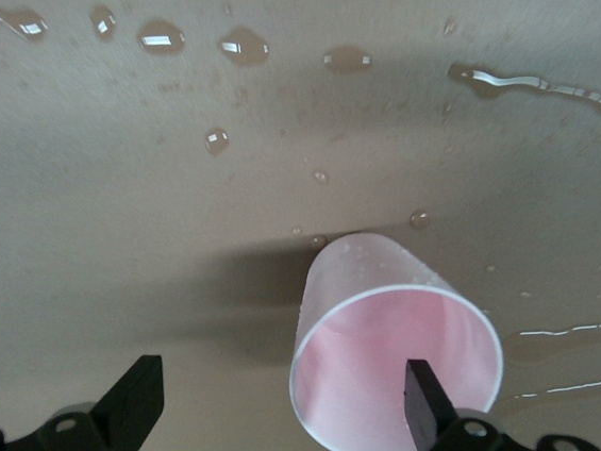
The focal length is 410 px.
Question: Please report the distance between the lens and pixel (6,293).
(A) 0.077m
(B) 0.222m
(C) 0.130m
(D) 0.378m
Answer: (B) 0.222m

Question: Between pixel (497,72) and pixel (265,330), which is at greater depth?
(A) pixel (265,330)
(B) pixel (497,72)
Answer: (A) pixel (265,330)

Question: Where along the depth axis is pixel (386,183), counting from the camera?
(A) 0.307m
(B) 0.208m
(C) 0.096m
(D) 0.141m
Answer: (B) 0.208m

